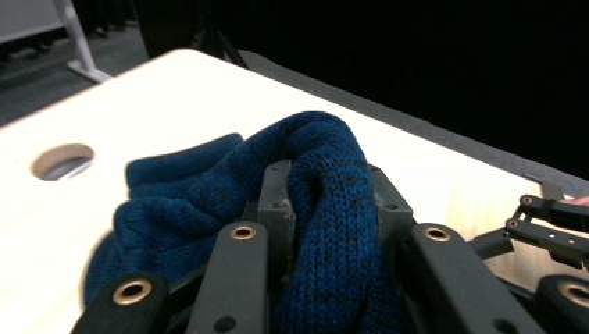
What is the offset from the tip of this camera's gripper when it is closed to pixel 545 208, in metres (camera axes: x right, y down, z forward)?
(0.175, 0.023, 0.107)

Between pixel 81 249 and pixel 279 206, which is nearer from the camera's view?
pixel 279 206

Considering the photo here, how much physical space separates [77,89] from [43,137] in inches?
56.26

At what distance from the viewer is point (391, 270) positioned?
0.254ft

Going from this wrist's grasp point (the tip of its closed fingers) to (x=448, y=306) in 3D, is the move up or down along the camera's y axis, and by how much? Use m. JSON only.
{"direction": "down", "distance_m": 0.017}

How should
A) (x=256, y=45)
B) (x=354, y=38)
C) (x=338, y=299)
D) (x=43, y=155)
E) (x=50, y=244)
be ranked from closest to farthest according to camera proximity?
(x=338, y=299) < (x=50, y=244) < (x=43, y=155) < (x=354, y=38) < (x=256, y=45)

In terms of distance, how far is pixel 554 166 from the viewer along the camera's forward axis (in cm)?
114.0

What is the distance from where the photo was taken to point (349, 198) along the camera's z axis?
7.7cm

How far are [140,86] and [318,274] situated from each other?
382 mm

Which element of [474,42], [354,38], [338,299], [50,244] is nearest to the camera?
[338,299]

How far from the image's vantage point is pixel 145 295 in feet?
0.187

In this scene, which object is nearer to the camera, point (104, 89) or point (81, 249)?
point (81, 249)

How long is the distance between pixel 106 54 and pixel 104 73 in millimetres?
297

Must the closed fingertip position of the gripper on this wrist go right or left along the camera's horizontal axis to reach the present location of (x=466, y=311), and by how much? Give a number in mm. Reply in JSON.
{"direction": "right", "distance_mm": 20}

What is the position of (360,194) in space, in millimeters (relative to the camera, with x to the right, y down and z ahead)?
(17, 7, 79)

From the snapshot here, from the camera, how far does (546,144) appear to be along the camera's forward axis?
1.107 metres

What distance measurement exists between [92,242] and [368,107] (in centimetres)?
140.6

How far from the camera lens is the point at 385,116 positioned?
144.9cm

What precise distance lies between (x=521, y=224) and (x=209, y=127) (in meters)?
0.299

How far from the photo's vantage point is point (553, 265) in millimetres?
258

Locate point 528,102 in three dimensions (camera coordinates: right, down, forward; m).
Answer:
(0.829, -0.230, 1.060)

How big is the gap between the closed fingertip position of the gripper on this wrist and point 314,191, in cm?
2.8

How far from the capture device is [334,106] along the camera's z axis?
397 millimetres

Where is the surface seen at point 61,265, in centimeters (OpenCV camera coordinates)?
(-16.2, 6.8, 20.8)

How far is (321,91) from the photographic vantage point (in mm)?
1533

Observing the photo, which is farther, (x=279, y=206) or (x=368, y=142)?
(x=368, y=142)

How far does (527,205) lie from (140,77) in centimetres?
43.5
